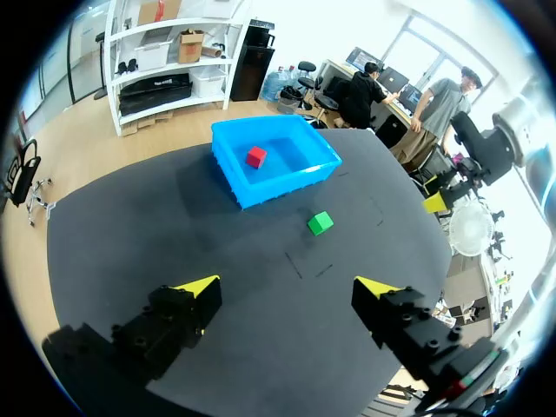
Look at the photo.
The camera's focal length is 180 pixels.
Query: From where this photo was taken, how far away is the surface at column 183, row 320, in millimeters? Roughly is fine. Answer in JSON.
Result: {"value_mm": 60}
Query: Depth reading at the surface at column 299, row 80, in millimeters? Roughly is fine. Answer in JSON.
Result: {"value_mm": 1750}
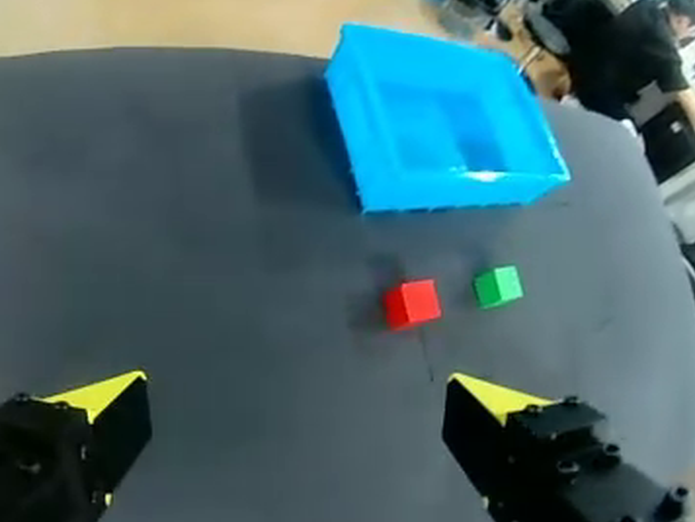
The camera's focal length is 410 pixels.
Query: From where this photo was taken, how far away is the surface at column 506, row 71, in millimeters? Roughly is fine. Answer in JSON.
Result: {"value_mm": 419}
Query: Depth reading at the surface at column 369, row 317, in millimeters? Roughly is fine. Answer in JSON.
Result: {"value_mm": 320}
